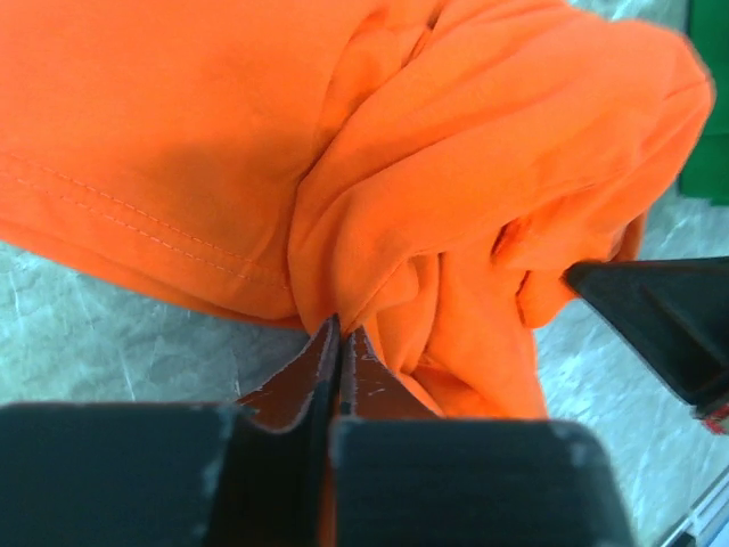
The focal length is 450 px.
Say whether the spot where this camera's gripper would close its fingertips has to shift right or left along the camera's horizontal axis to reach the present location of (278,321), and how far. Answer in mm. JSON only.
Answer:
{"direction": "left", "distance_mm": 27}

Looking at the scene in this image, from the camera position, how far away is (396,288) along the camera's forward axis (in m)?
0.143

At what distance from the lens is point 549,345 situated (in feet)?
0.940

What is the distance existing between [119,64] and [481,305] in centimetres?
15.1

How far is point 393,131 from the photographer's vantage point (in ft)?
0.483

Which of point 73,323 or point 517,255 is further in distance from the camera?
point 517,255

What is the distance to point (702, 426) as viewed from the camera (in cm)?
46.6

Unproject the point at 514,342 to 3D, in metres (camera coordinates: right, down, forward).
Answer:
(0.067, 0.029, 0.197)

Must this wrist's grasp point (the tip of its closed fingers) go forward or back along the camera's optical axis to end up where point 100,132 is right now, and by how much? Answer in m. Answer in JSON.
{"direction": "back", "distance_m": 0.021}

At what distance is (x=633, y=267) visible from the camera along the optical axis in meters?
0.214

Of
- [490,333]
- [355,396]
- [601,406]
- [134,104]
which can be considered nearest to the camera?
[355,396]

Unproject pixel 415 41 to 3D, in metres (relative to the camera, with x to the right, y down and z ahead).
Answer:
(0.019, -0.085, 0.161)

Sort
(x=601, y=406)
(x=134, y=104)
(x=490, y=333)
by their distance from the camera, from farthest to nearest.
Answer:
(x=601, y=406), (x=490, y=333), (x=134, y=104)

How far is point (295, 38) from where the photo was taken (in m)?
0.136

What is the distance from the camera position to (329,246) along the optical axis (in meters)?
0.149

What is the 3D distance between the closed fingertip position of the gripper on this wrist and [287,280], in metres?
0.033

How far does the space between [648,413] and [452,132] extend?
36.7 centimetres

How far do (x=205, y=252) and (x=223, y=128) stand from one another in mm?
41

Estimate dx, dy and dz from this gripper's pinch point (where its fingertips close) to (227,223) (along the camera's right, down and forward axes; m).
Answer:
(-0.041, -0.036, 0.004)

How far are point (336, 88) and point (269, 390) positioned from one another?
110 mm

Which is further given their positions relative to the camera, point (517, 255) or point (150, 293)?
point (517, 255)

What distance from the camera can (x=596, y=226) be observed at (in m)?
0.201

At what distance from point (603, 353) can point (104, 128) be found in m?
0.338

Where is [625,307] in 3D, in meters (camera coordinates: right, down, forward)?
(0.130, 0.015, 0.219)

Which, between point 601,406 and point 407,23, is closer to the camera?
point 407,23

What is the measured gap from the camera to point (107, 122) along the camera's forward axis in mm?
128

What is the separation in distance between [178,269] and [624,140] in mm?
153
